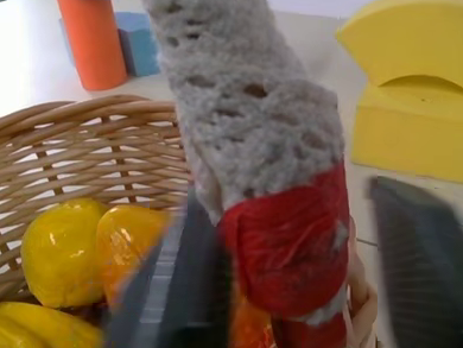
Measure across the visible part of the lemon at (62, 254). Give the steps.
Physical span ~ 4.6 cm
Opposite edges: (60, 307), (65, 203)
Span in pixels = sqrt((65 - 60)**2 + (307 - 203)**2) = 104 px
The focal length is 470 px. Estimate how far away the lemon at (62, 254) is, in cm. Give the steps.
Distance = focal length * physical span / span in pixels = 470 * 4.6 / 104 = 20.8 cm
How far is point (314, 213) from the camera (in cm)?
6.0
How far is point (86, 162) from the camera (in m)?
0.226
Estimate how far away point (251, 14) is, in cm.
6.3
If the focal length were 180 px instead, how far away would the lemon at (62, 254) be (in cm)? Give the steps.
Distance = focal length * physical span / span in pixels = 180 * 4.6 / 104 = 8.0 cm
